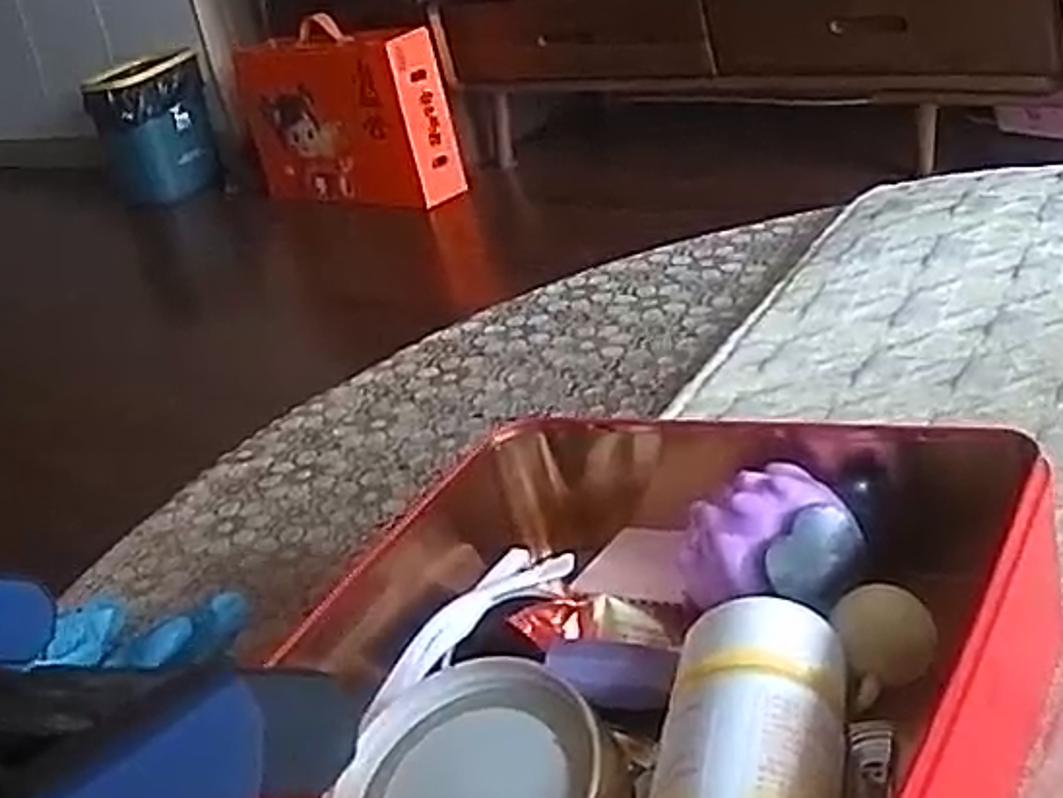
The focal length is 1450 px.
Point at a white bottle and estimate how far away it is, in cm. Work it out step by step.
Pixel: (759, 707)
Opposite edges: (664, 730), (842, 761)
Size in pixels = √((842 - 664)² + (761 - 730)²) = 181 px
Actual size ≈ 4.2 cm
Distance = focal length · actual size / size in pixels = 1450 · 4.2 / 181 = 33.6 cm
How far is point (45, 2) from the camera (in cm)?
317.3
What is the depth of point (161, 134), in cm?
283.3
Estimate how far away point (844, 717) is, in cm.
35.0
